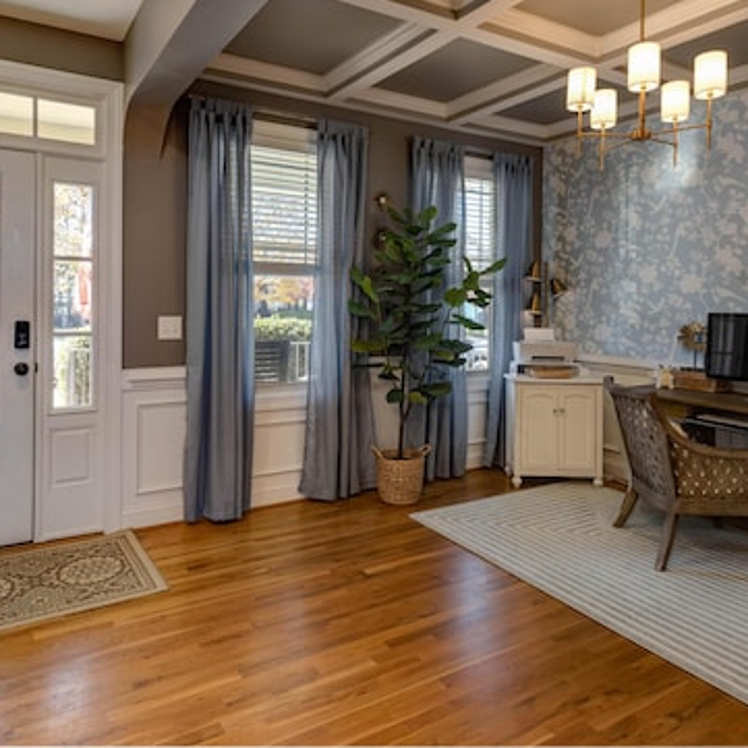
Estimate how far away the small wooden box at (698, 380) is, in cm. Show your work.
Opposite edges: (669, 378), (730, 383)
Physical size ≈ 38.1 cm
Size in pixels = √((730 − 669)² + (383 − 378)²) = 61 px
Focal length ≈ 620 px
Depth = focal length × physical size / size in pixels = 620 × 38.1 / 61 = 387.2 cm
